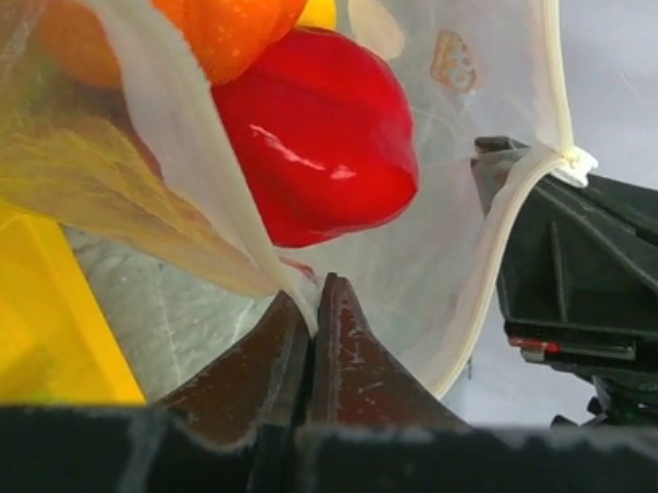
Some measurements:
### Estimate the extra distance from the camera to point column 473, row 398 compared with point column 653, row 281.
0.512 metres

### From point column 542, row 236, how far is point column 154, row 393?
0.267 metres

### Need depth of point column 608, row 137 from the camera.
0.534 metres

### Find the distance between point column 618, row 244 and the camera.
0.238 metres

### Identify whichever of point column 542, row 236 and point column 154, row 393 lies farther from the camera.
point column 154, row 393

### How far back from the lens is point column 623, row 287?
0.256 metres

